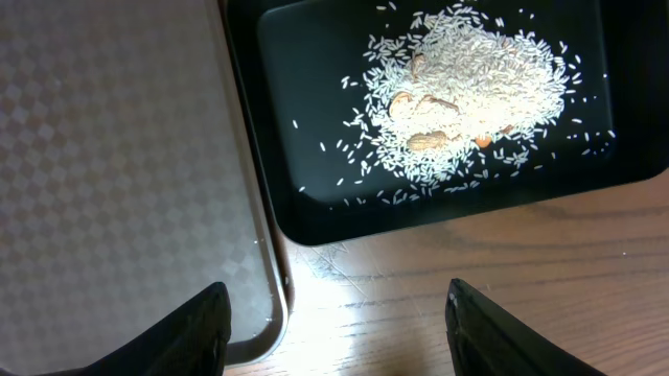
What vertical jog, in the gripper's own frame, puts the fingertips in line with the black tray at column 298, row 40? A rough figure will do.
Up by 7cm.
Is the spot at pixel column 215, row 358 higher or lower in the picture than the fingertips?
Lower.
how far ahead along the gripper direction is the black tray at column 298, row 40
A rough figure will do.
21cm.
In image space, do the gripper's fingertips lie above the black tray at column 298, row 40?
No.
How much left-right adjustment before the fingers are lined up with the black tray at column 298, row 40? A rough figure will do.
Left by 3cm.
